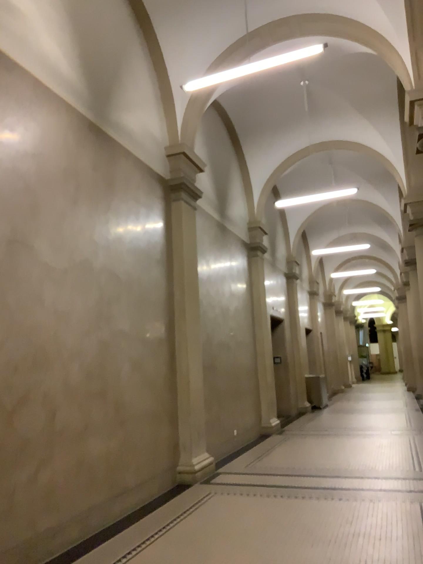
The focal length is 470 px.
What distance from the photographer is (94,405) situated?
472 centimetres

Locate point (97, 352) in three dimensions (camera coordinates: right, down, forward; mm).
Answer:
(-1160, 782, 4836)

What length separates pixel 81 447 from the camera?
4.45 m

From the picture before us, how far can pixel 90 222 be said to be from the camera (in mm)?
4973

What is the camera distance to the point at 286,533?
4145 millimetres

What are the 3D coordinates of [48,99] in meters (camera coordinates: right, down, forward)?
(-1.56, -1.70, 4.56)

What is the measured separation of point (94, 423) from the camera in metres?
4.70

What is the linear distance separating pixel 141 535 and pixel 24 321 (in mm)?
2192

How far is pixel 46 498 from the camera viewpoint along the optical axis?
12.9ft

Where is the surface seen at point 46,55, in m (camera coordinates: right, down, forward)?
(-1.58, -2.12, 4.55)

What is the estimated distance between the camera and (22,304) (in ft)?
12.7

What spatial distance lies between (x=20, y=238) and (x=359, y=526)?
3829 millimetres

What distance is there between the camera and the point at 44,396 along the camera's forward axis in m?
4.02

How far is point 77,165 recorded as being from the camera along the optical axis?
193 inches
